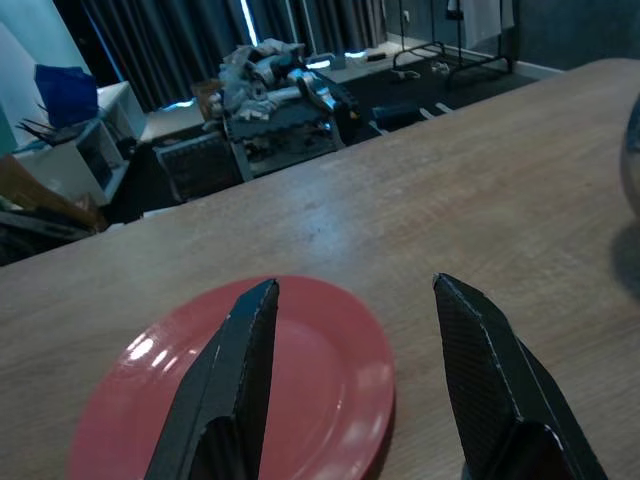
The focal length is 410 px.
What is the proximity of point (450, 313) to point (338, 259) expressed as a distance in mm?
283

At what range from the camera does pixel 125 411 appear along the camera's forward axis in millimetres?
274

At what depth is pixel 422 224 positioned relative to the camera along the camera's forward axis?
1.293 ft

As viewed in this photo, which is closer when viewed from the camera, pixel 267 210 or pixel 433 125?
pixel 267 210

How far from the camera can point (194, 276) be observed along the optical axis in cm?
40.9

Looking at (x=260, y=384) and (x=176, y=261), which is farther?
(x=176, y=261)

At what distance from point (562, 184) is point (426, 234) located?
0.143 metres

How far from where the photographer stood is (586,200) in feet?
1.202

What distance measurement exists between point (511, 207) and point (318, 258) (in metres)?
0.186

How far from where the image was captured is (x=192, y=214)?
523 millimetres

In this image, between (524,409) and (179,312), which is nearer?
(524,409)

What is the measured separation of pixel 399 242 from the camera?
14.94 inches

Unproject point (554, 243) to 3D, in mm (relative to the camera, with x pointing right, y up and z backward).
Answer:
(183, -3, -329)

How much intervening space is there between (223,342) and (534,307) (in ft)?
0.854

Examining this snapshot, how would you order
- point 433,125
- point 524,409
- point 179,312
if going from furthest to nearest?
1. point 433,125
2. point 179,312
3. point 524,409

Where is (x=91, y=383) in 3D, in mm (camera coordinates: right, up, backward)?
(-181, -112, -319)

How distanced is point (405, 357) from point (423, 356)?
12 millimetres

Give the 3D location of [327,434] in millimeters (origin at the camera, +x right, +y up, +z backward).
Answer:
(2, -109, -231)

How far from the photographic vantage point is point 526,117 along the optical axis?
53.9 cm

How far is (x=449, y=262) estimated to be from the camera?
34.0 cm

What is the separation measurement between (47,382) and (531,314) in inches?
14.64

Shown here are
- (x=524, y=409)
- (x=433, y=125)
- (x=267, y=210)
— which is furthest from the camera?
(x=433, y=125)

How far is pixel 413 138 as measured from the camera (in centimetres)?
56.6
